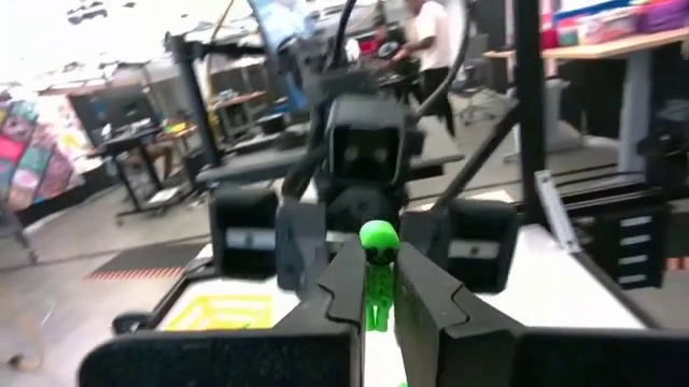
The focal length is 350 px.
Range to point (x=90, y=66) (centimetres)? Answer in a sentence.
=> From where the picture was taken, point (x=90, y=66) is about 495 centimetres away.
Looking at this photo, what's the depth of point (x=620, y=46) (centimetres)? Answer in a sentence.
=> The photo places point (x=620, y=46) at a depth of 170 centimetres.
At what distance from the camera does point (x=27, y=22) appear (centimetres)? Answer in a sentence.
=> Along the camera's viewing axis, point (x=27, y=22) is 462 centimetres out.
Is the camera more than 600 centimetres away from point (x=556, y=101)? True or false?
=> False
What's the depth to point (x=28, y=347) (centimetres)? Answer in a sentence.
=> Point (x=28, y=347) appears at a camera distance of 221 centimetres.
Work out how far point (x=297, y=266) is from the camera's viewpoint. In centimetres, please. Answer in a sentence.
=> From the lens, point (x=297, y=266) is about 20 centimetres away.
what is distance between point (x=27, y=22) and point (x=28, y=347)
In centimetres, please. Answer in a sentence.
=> The 3D distance between point (x=27, y=22) and point (x=28, y=347) comes to 465 centimetres.
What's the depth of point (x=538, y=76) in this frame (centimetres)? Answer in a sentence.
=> Seen from the camera, point (x=538, y=76) lies at a depth of 56 centimetres.
